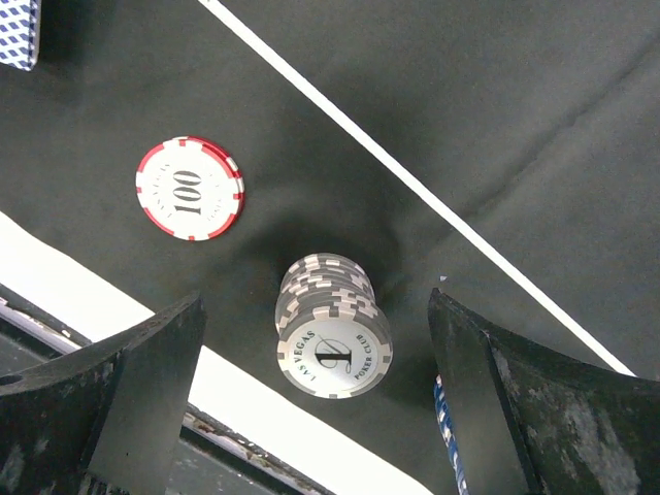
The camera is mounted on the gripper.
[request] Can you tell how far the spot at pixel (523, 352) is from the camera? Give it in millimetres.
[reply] around 91 millimetres
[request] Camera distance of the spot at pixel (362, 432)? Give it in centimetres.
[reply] around 21.5 centimetres
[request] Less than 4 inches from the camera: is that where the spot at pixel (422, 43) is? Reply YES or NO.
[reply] NO
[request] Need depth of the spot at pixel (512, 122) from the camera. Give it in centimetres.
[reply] around 14.4 centimetres
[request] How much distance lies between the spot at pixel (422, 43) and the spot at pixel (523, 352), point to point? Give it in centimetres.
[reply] around 10.3 centimetres
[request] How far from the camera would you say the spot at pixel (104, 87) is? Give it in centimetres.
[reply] around 14.6 centimetres
